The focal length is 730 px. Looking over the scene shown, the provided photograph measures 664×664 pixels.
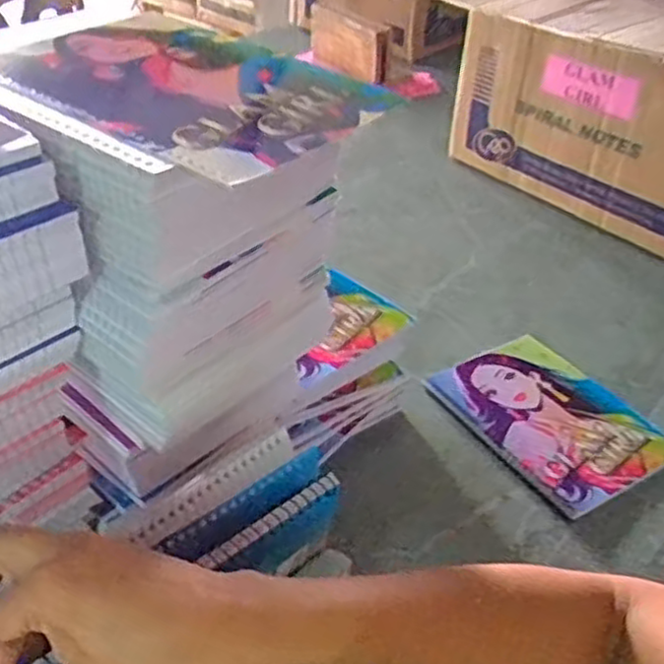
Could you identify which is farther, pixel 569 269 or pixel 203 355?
pixel 569 269

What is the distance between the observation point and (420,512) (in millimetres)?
616

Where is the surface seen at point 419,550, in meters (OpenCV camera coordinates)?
(0.071, 0.177, 0.589)

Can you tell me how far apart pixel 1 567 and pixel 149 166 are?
17.6 cm

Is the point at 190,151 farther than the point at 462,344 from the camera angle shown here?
No

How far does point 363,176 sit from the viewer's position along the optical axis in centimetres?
105.9

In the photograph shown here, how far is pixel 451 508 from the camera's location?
0.623 meters

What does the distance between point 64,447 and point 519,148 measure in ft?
2.891

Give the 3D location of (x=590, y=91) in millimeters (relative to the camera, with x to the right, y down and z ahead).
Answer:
(339, -316, 960)

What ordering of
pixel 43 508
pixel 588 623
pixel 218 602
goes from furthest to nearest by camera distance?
pixel 43 508, pixel 588 623, pixel 218 602

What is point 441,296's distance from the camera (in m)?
0.876

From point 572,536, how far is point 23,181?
0.501 meters

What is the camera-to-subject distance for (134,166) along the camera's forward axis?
0.301 metres

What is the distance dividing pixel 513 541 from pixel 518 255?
45.6 centimetres

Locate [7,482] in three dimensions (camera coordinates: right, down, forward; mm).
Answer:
(-171, 79, 377)

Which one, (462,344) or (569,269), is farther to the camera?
(569,269)

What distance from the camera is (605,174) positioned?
100.3 cm

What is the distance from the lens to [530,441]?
67.8 cm

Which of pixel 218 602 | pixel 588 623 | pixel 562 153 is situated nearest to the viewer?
pixel 218 602

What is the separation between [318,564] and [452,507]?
225mm

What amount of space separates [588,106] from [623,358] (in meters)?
0.364

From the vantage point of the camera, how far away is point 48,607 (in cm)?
26.9

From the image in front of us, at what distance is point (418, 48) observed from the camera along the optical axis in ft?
4.894
